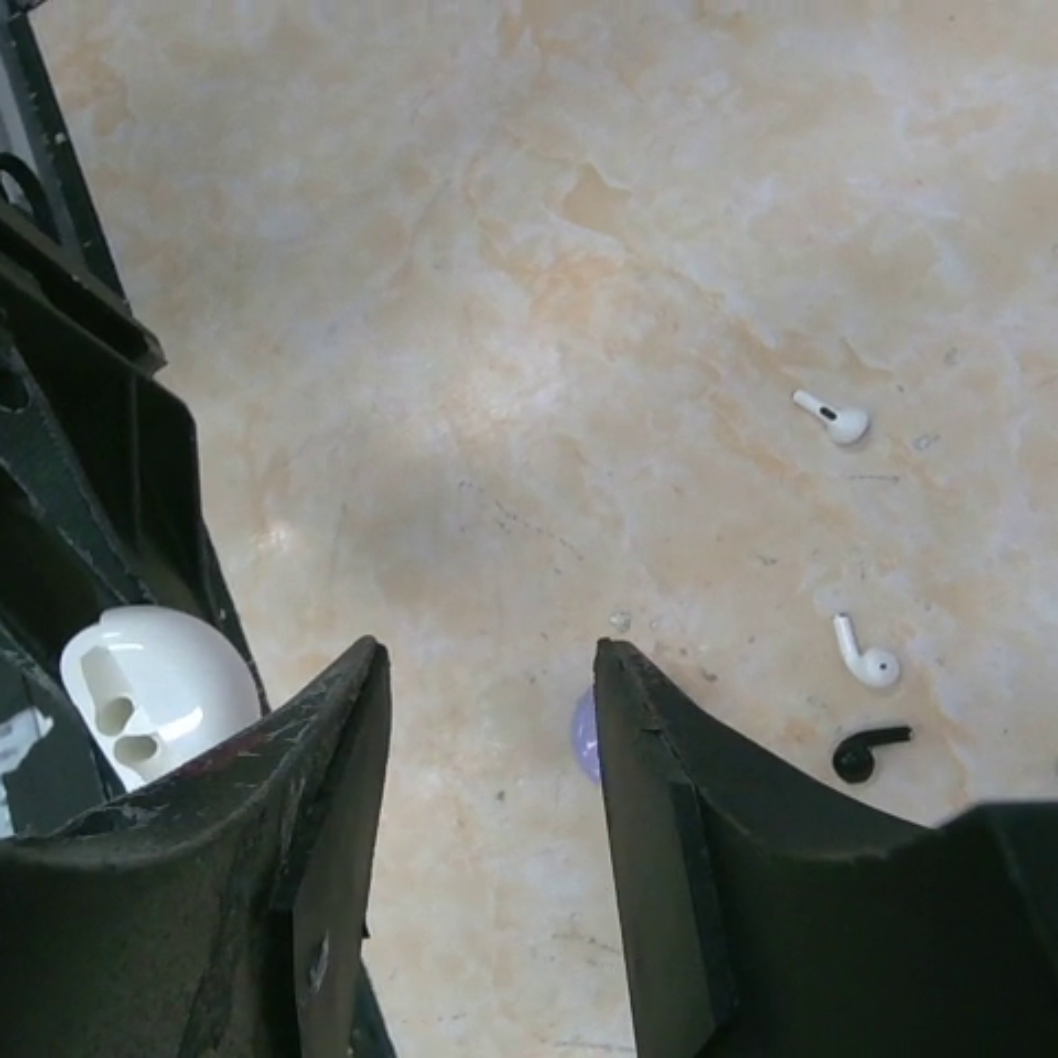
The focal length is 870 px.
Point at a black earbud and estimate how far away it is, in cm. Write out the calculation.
Pixel: (856, 761)
Edge pixels: (838, 774), (890, 727)
Apparent size = √((890 - 838)² + (774 - 727)²) = 70 px
True size ≈ 2.8 cm
Depth = focal length × true size / apparent size = 870 × 2.8 / 70 = 34.8 cm
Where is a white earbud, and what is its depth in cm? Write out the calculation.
Pixel: (876, 666)
Edge pixels: (835, 633), (892, 682)
Apparent size = √((892 - 835)² + (682 - 633)²) = 75 px
True size ≈ 2.8 cm
Depth = focal length × true size / apparent size = 870 × 2.8 / 75 = 32.5 cm
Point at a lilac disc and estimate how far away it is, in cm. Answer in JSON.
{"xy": [576, 728], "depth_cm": 35.0}
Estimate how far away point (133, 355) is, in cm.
22.2
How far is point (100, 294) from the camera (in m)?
0.213
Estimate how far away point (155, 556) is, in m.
0.202
